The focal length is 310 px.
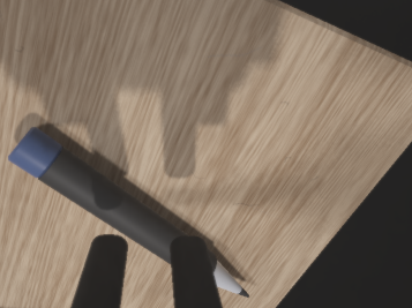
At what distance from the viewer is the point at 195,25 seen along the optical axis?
0.111m

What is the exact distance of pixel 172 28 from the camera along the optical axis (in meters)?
0.110

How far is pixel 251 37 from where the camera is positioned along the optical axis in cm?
11.7

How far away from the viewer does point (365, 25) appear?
107.7 cm

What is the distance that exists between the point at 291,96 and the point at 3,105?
11.4cm

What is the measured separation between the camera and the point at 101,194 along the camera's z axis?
0.120 m

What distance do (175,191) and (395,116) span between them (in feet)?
0.326

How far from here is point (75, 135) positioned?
0.121 meters

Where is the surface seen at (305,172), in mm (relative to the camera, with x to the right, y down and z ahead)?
(44, 8, 151)

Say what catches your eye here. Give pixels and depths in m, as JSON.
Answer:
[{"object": "marker", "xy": [104, 199], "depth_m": 0.121}]

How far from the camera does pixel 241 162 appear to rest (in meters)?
0.142

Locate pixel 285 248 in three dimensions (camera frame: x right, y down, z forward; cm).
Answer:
(4.1, 5.0, 17.3)

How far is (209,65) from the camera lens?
0.118m
